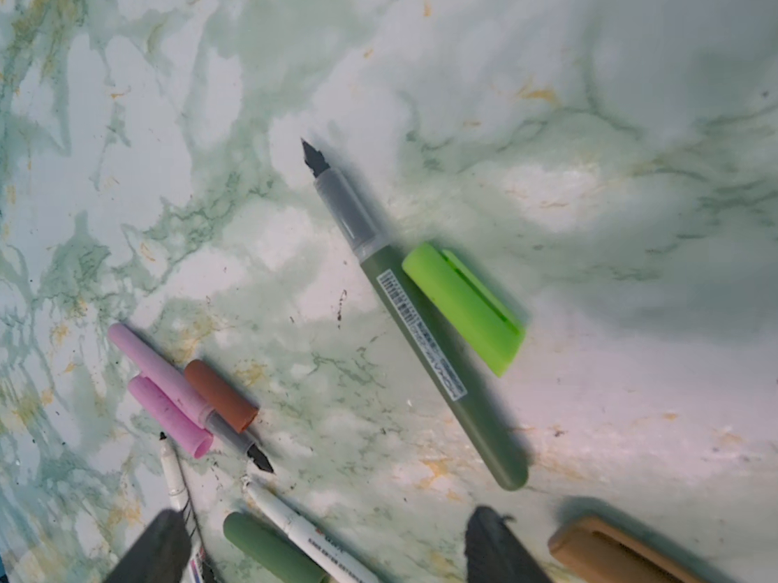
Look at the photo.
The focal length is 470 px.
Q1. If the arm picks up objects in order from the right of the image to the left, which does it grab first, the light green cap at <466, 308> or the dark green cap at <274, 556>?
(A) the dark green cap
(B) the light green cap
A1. B

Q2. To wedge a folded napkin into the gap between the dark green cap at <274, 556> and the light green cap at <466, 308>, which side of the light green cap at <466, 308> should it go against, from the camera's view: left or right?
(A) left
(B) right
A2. A

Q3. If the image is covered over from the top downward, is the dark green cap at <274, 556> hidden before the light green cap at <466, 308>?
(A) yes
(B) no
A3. B

